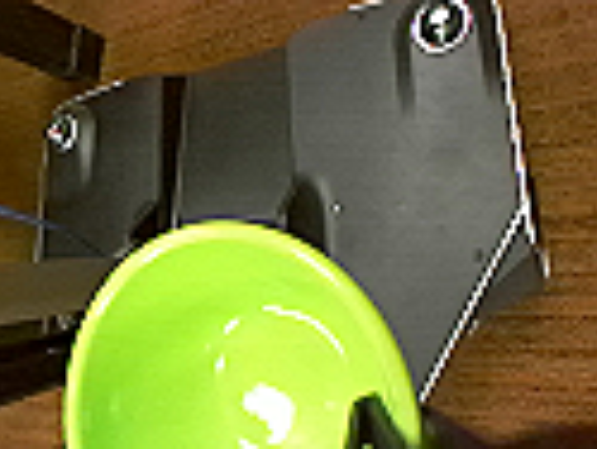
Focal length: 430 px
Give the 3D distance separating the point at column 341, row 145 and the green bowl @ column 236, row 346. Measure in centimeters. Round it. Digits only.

32

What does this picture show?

A shiny lime green bowl is in front of a dark grey, angular panel-like object on a brown wood-grain surface.

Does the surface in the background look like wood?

Yes, it is brown with a visible wood grain.

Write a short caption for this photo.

A bright bowl beside a dark moulded object on a wooden surface.

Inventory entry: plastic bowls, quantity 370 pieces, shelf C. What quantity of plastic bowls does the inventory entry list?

The entry lists 370 pieces.

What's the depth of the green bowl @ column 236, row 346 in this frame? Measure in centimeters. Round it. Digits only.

17

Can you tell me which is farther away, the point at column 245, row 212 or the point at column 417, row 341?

point at column 245, row 212

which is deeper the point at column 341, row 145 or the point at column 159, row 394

point at column 341, row 145

